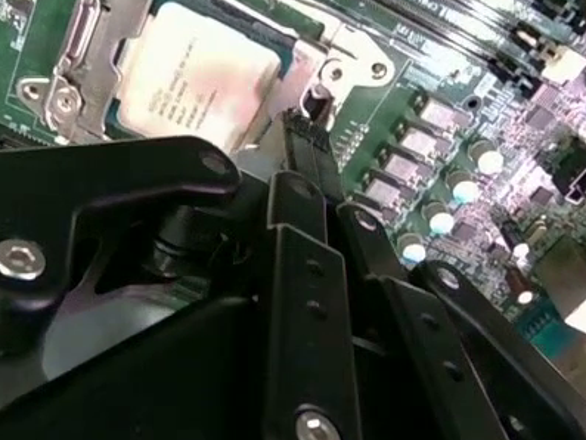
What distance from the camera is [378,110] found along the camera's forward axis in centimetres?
18.5

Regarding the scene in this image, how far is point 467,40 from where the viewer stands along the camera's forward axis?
0.17 m

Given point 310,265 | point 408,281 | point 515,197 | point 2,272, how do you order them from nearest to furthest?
point 2,272
point 310,265
point 408,281
point 515,197

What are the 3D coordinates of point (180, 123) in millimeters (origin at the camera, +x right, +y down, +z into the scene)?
(-35, -30, 178)

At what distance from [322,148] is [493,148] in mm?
65

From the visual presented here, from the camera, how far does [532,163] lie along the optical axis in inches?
7.77

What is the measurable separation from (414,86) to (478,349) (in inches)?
3.76

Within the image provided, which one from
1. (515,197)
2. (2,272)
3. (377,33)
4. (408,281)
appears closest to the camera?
(2,272)

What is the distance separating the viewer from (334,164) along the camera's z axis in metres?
0.15

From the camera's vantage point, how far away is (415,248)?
206mm

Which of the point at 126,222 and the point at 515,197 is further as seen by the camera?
the point at 515,197

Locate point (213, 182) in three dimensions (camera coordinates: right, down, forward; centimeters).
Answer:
(-1.5, -0.7, 10.9)

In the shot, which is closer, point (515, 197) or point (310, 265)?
point (310, 265)

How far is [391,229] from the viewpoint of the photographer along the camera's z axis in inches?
8.29

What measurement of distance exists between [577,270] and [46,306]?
18.2 centimetres

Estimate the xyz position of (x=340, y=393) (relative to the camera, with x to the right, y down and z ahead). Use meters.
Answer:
(0.006, 0.021, 0.073)

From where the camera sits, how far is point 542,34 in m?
0.17

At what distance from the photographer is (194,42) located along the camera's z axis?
16.4 centimetres

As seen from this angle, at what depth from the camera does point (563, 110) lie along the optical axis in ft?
0.61

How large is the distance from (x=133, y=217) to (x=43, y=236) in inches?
0.92

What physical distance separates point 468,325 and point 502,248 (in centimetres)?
11.1

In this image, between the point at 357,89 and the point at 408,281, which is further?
the point at 357,89

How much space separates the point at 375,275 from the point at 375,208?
0.297ft
